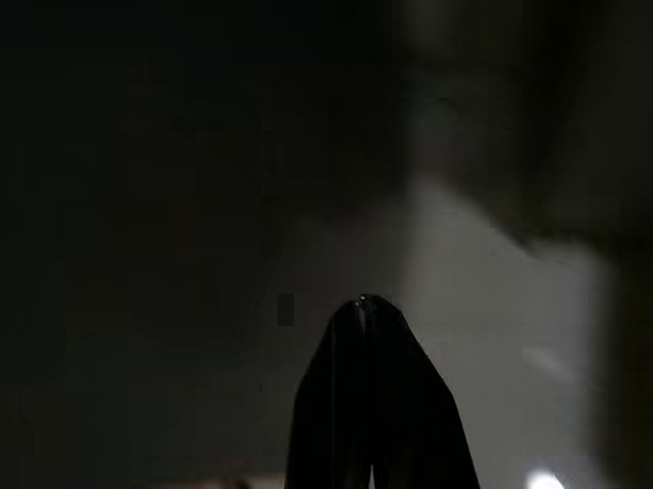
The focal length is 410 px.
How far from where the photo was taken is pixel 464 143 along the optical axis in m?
0.83

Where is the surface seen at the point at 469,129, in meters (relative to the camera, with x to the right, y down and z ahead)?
(0.287, -0.221, 0.826)

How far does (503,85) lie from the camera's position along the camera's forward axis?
2.643 ft

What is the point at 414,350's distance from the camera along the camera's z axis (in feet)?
0.26

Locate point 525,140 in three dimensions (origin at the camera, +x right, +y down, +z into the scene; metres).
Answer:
(0.396, -0.198, 0.816)

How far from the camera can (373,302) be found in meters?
0.11

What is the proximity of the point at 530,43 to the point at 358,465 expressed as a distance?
900mm

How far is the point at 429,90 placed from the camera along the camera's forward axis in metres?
0.82

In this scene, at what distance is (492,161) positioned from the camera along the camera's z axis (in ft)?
2.72

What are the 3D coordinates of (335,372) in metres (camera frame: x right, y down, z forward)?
(0.002, 0.024, 0.076)

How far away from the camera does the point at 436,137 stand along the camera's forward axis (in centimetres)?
83.6

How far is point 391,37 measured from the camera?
0.80 m

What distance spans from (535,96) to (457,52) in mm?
175

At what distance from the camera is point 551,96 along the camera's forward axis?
2.632 ft
